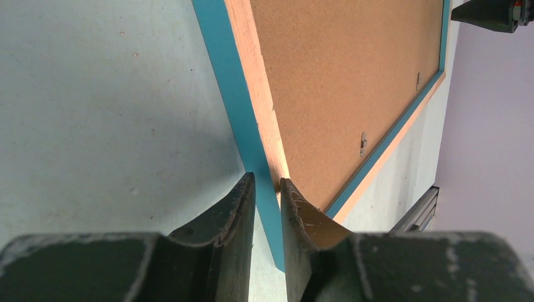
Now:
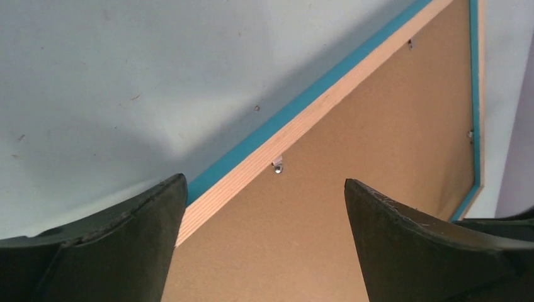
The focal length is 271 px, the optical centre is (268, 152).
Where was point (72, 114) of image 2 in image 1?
out of view
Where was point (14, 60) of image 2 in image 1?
out of view
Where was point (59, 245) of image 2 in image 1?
on the gripper
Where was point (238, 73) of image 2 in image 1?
out of view
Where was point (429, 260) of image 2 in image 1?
on the gripper
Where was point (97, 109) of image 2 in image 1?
out of view
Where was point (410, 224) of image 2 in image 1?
on the gripper
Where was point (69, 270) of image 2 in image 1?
on the gripper
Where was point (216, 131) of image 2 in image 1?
out of view
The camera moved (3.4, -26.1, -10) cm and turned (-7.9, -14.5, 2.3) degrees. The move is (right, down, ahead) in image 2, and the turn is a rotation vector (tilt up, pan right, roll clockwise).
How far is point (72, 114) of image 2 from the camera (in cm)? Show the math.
Match in image 1: out of view, so can't triangulate
Depth: about 12.0 cm
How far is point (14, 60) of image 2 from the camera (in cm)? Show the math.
Match in image 1: out of view, so can't triangulate
Depth: about 10.6 cm
